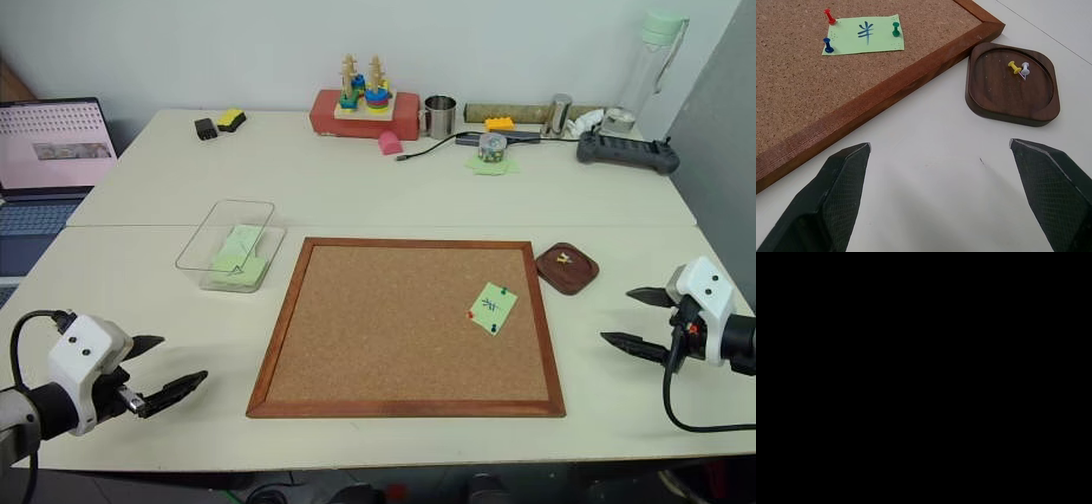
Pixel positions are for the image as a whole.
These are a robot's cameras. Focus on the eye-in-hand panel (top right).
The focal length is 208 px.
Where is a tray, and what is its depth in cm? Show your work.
Pixel: (992, 105)
Edge pixels: (966, 76), (1058, 93)
Size in the image = sqrt((1058 - 966)**2 + (93 - 76)**2) = 94 px
Real size ~ 9.0 cm
Distance = focal length * real size / size in the image = 208 * 9.0 / 94 = 19.9 cm
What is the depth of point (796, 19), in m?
0.215
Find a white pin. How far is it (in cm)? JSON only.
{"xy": [1026, 67], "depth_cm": 20.6}
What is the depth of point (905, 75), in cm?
19.1
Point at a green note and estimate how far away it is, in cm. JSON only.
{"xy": [864, 34], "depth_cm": 21.2}
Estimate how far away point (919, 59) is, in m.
0.204
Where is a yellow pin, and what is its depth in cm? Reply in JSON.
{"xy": [1013, 66], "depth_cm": 20.6}
